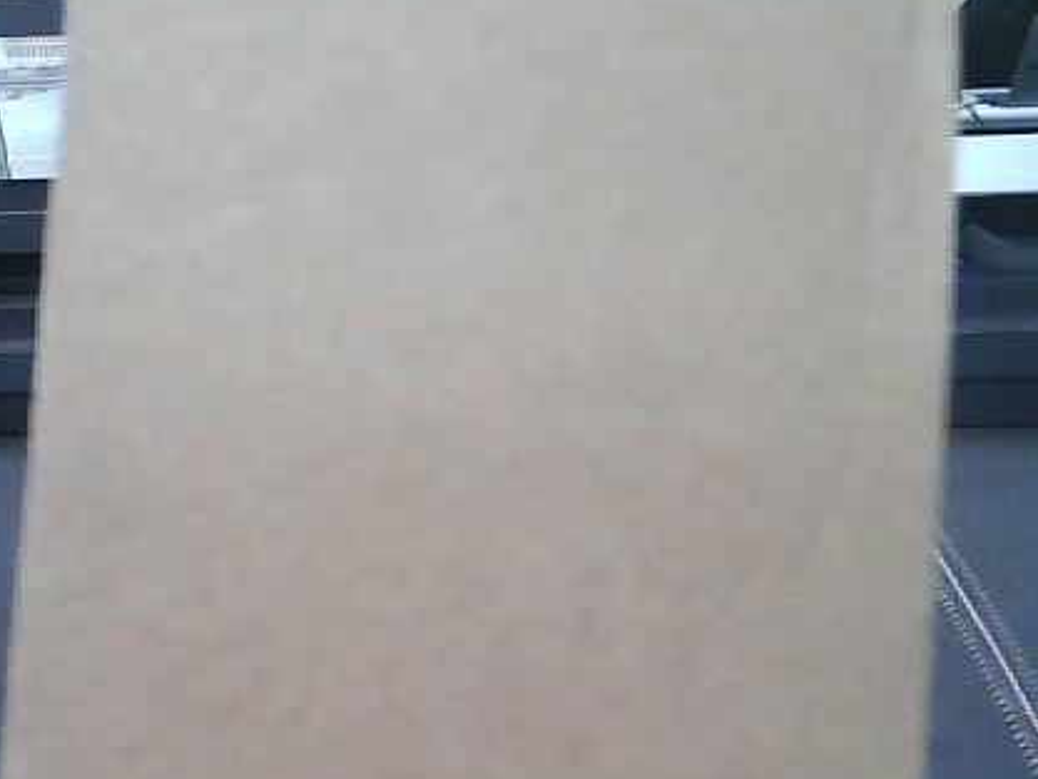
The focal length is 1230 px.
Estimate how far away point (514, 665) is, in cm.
7.6
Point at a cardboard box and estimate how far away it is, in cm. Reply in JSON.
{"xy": [486, 543], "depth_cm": 7.6}
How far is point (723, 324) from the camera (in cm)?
7.6
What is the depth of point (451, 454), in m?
0.076
